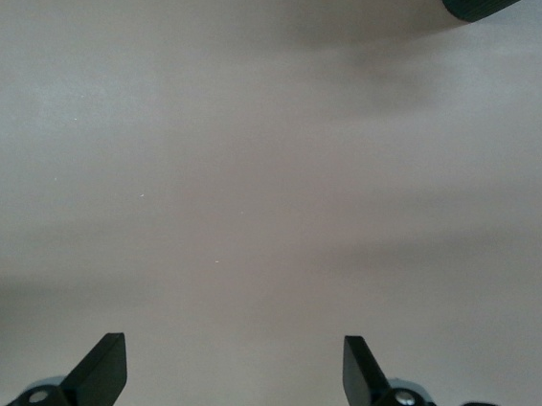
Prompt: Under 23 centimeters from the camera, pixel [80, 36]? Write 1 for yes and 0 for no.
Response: 0

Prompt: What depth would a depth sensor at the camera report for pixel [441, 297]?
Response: about 60.3 centimeters

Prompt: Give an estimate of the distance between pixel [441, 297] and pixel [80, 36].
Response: about 67.1 centimeters

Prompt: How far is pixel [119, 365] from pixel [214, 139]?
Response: about 43.0 centimeters

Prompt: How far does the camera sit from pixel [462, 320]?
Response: about 61.2 centimeters

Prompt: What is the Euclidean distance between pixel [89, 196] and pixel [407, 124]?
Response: about 48.6 centimeters

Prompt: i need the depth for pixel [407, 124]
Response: about 54.7 centimeters

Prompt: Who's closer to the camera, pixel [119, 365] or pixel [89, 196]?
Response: pixel [119, 365]

